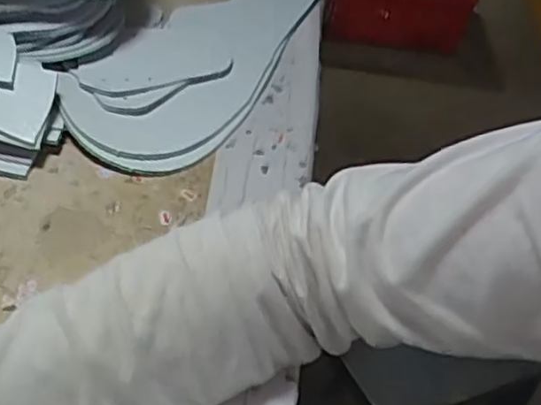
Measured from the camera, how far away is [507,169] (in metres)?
0.271

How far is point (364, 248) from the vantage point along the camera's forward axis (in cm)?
29.9

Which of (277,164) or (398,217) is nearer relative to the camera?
(398,217)

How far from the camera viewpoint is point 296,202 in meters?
0.339

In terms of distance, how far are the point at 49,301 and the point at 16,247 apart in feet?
0.366

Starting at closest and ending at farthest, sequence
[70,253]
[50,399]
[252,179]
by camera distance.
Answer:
[50,399]
[70,253]
[252,179]

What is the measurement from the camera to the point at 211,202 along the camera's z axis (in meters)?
0.436

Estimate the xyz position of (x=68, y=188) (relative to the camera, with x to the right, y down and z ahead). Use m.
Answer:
(-0.128, -0.009, 0.429)

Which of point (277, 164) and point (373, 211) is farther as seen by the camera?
point (277, 164)

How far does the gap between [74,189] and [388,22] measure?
1662 mm

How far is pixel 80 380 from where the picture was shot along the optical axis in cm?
28.2

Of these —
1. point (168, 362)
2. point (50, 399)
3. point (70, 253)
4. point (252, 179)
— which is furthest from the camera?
point (252, 179)

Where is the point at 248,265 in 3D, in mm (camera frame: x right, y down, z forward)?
(-11, 29, 320)

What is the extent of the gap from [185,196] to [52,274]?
9.9 cm

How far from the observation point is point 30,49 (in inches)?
18.54

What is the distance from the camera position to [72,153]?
1.466 ft

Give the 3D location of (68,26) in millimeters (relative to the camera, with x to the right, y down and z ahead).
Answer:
(-143, -125, 476)

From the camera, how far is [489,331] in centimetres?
28.5

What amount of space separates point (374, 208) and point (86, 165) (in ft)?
0.717

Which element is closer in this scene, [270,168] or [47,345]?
[47,345]

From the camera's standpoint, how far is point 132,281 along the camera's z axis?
0.308 metres

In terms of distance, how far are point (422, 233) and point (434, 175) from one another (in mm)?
27

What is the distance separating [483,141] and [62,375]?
0.197 metres
